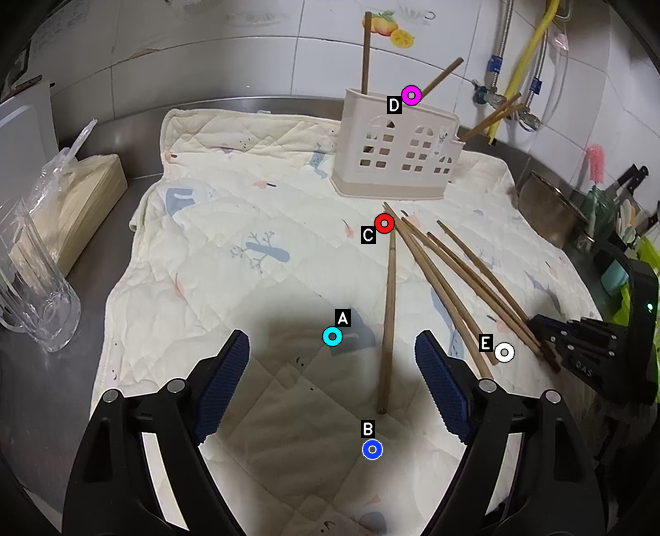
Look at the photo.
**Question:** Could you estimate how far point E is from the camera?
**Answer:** 194 millimetres

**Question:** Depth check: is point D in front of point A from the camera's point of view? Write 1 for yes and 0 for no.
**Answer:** 0

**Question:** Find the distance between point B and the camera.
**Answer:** 132 millimetres

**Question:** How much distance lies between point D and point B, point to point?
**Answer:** 523 millimetres

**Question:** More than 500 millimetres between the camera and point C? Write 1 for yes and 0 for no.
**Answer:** 0

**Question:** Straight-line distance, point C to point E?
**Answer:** 206 millimetres

